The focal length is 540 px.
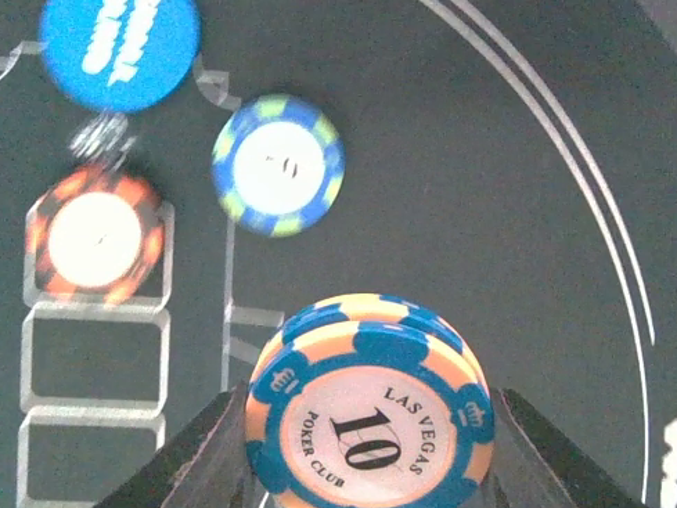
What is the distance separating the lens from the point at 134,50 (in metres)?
0.17

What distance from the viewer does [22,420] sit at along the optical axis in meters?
0.18

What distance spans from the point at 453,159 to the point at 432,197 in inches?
0.57

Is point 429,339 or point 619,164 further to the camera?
point 619,164

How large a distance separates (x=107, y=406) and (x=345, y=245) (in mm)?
96

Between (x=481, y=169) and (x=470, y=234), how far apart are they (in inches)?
0.89

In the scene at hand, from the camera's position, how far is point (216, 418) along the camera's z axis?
0.08 m

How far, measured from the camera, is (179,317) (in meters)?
0.18

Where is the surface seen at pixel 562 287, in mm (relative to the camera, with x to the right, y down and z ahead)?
(78, 12, 187)

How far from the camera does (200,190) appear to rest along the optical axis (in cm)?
18.0

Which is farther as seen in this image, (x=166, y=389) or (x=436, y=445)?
(x=166, y=389)

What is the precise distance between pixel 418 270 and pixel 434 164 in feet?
0.12

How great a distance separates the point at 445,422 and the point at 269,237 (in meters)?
0.11

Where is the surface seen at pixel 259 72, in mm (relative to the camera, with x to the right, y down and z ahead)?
(-26, -60, 178)

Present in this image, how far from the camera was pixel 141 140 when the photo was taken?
17.8 cm

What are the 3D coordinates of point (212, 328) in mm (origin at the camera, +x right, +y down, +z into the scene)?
(-42, 25, 184)

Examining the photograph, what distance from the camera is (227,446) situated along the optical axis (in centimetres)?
8.2

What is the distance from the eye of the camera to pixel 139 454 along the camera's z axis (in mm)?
187

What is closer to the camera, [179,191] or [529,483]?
[529,483]

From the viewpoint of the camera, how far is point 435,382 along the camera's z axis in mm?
82

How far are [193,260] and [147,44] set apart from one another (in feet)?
0.23
